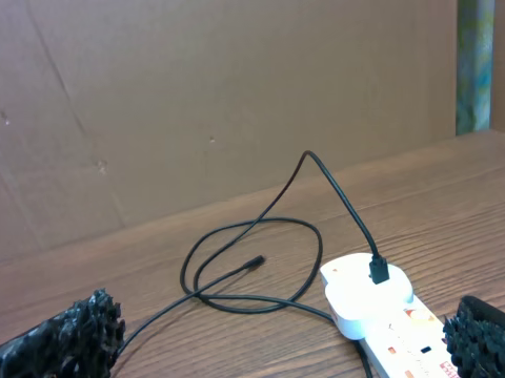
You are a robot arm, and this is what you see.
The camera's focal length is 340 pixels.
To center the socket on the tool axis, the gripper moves 9 cm to the right and 14 cm down.
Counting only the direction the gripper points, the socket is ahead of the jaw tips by 12 cm.
